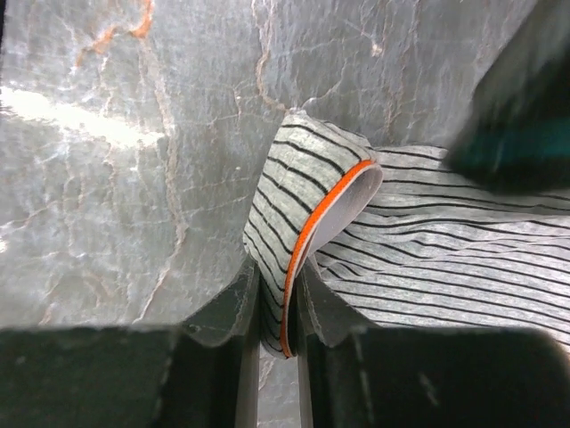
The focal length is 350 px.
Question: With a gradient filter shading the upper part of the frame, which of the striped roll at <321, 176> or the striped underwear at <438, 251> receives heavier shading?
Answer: The striped roll

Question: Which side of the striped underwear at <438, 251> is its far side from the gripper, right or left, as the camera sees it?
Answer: Right

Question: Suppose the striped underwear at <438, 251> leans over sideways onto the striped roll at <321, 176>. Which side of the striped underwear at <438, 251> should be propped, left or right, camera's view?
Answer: Left

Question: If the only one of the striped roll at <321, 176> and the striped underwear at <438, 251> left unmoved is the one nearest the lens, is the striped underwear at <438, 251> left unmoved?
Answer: No

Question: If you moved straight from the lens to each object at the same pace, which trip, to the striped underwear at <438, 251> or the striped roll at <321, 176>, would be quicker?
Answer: The striped roll

